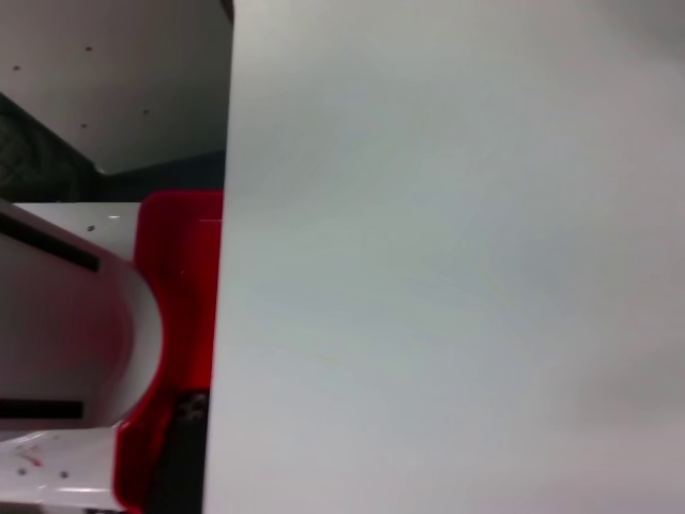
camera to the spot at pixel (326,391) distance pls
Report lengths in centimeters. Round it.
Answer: Approximately 29 centimeters
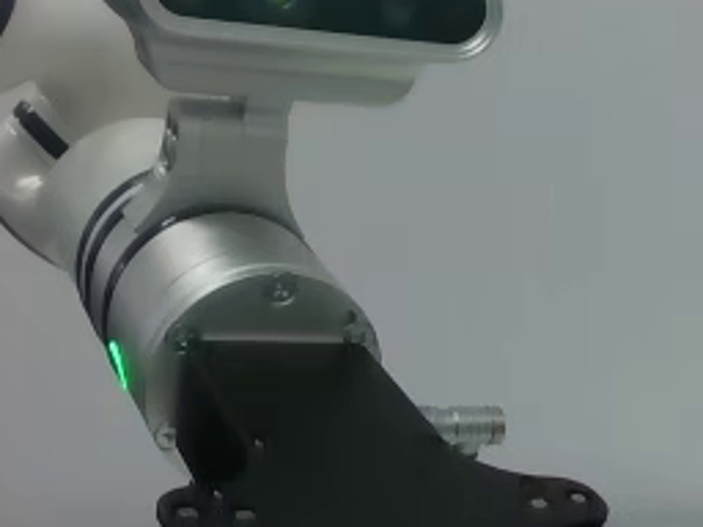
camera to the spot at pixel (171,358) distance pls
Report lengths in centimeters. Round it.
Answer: Approximately 42 centimeters
